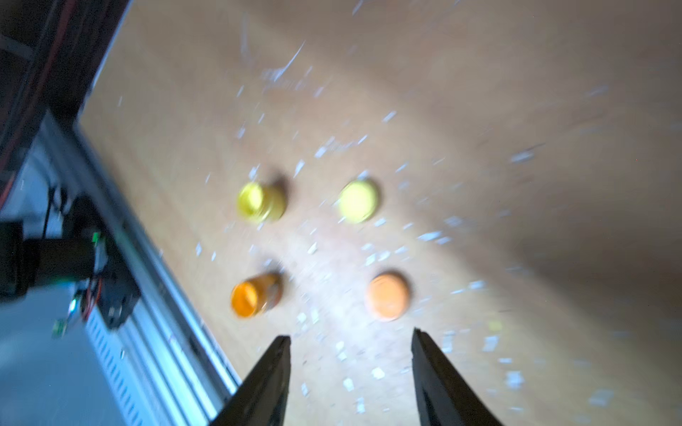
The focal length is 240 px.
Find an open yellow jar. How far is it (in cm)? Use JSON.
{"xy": [260, 201], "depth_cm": 21.7}
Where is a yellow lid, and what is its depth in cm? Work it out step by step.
Position in the image: (358, 201)
Endpoints: (344, 218), (374, 183)
Span in the image = sqrt((374 - 344)^2 + (218 - 183)^2) = 46 px
Physical span ≈ 3.8 cm
Depth = focal length * physical span / span in the image = 240 * 3.8 / 46 = 19.8 cm
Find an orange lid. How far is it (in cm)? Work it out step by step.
Position in the image: (387, 296)
Endpoints: (371, 313), (406, 278)
Span in the image = sqrt((406 - 371)^2 + (313 - 278)^2) = 49 px
Physical span ≈ 3.9 cm
Depth = focal length * physical span / span in the image = 240 * 3.9 / 49 = 19.1 cm
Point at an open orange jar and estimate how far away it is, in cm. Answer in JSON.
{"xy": [254, 295], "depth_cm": 20.9}
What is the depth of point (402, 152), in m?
0.20
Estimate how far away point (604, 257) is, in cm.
15.0
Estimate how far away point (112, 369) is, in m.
0.31
